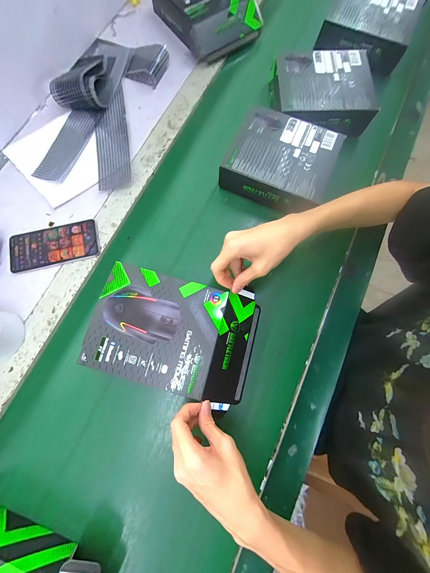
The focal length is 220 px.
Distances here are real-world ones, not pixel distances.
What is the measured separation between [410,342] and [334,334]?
10.8cm

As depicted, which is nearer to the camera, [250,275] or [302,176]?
[250,275]

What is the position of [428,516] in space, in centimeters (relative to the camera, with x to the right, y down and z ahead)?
(17.2, 18.6, 17.7)

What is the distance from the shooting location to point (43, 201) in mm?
422

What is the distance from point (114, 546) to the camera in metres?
0.306

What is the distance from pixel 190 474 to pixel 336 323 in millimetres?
304

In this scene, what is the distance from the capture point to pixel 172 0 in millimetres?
470

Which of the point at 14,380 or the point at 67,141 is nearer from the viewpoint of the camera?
the point at 14,380

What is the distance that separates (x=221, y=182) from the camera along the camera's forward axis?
1.353 ft

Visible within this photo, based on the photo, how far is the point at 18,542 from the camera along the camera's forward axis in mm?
279

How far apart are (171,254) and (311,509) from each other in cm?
57.7

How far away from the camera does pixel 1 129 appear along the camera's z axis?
594mm

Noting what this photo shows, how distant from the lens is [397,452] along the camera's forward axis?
22.8cm

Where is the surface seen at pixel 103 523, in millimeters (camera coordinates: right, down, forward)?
(-160, 341, 315)

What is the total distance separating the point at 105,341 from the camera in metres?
0.311

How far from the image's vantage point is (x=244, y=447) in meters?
0.345

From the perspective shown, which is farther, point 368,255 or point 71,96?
point 71,96

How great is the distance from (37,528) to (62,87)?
28.67 inches

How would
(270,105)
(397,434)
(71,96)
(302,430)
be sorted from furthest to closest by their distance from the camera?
1. (270,105)
2. (71,96)
3. (302,430)
4. (397,434)

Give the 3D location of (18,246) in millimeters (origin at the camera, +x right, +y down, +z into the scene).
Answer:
(-354, -73, 395)

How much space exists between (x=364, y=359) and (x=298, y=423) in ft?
0.463

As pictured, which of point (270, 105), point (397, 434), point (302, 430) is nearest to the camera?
point (397, 434)

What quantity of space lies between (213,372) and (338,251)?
0.318 m
